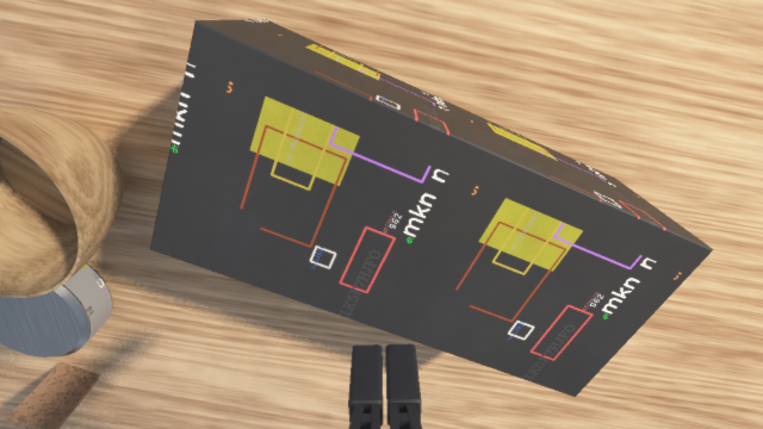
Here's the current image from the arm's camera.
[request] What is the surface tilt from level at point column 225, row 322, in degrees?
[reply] 0 deg
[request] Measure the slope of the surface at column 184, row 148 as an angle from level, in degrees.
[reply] 0 deg
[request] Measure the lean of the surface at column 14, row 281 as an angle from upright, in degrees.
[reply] 5 deg
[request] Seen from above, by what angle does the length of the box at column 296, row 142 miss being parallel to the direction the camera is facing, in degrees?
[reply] 70 deg
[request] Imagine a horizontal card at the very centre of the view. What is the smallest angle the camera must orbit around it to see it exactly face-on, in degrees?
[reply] 26 deg
